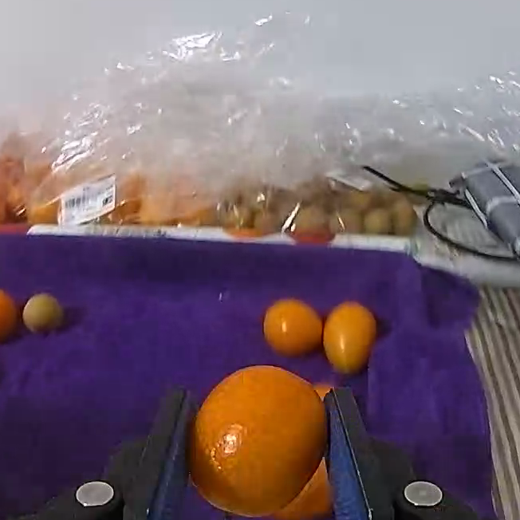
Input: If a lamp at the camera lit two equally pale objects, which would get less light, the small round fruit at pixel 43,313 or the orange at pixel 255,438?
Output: The small round fruit.
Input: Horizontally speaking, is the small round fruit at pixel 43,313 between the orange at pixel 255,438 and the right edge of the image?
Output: No.
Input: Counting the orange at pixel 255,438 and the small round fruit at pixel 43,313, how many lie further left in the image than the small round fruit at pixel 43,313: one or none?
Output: None.
